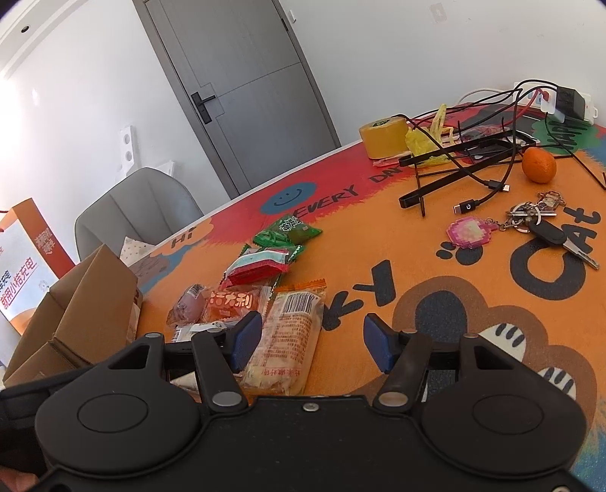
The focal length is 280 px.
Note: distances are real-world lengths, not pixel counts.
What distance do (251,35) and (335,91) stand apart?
0.699m

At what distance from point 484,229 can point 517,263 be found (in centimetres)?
4.7

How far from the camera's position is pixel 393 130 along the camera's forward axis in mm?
377

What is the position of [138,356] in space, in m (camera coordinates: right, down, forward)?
(-0.057, 0.035, 0.076)

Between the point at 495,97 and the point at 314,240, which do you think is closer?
the point at 314,240

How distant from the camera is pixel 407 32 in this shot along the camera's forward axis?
0.633 metres

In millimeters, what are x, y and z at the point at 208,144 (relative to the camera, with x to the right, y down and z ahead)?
(-661, -683, 1659)

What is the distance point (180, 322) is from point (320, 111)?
182.9cm

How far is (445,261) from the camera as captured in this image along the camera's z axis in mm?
201

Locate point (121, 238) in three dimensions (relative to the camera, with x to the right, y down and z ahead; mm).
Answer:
(-644, -37, 807)

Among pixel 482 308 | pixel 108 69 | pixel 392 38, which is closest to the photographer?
pixel 482 308

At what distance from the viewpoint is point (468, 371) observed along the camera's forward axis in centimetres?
6.4

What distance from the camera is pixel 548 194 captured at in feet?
0.651

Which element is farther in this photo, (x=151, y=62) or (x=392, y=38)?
(x=151, y=62)

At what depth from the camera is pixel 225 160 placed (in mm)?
1741

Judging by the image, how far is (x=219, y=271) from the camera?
0.325 m

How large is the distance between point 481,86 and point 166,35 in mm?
1786

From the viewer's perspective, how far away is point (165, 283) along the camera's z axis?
0.361 metres

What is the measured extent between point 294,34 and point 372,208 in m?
1.779

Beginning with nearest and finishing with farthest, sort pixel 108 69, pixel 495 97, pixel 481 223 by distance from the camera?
pixel 481 223, pixel 495 97, pixel 108 69

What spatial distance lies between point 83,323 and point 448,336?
29.4 centimetres

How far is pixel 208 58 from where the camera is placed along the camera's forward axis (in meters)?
1.395

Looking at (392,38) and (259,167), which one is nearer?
(392,38)
